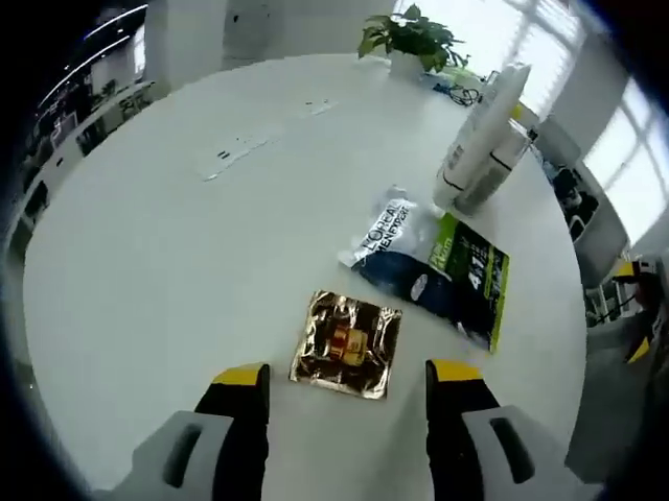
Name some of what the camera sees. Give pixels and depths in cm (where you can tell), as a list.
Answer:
- gold foil sachet (346, 343): 14.0 cm
- grey bottle (501, 167): 15.4 cm
- white round table (188, 261): 15.1 cm
- white tube (478, 138): 13.8 cm
- potted plant (412, 40)

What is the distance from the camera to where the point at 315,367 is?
0.130 m

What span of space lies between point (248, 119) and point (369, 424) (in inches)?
16.14

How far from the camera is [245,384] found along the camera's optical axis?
3.24 inches

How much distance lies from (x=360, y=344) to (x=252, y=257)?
0.342ft

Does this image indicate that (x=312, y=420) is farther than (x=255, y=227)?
No

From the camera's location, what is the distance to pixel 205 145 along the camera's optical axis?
0.749 ft

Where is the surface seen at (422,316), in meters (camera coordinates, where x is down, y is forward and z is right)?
(0.041, 0.161, 0.060)

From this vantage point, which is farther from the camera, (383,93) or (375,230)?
(383,93)

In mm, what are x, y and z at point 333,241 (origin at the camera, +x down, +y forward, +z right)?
(-18, 181, -9)

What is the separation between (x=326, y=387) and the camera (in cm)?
12.6

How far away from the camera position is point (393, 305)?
0.162 metres

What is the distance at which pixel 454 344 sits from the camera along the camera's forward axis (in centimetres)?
15.3

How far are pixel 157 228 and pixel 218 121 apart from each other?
0.753 ft

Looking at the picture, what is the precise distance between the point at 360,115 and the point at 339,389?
39.7cm

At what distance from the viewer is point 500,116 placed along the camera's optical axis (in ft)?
0.367

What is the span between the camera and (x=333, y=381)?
0.128 meters
